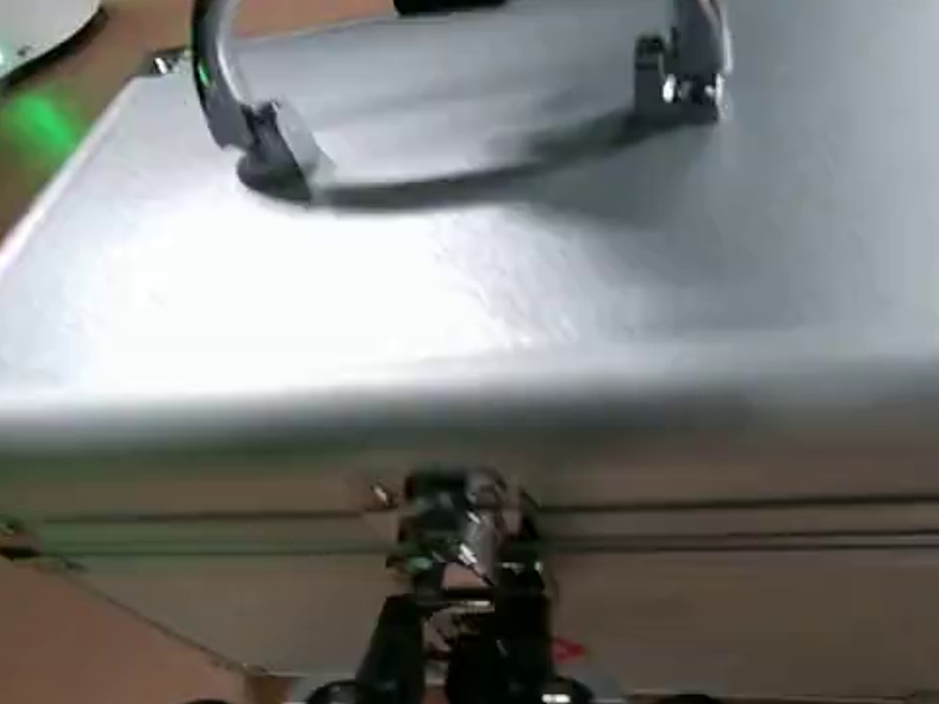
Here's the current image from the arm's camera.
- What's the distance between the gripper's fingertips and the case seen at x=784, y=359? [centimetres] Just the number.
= 8.6
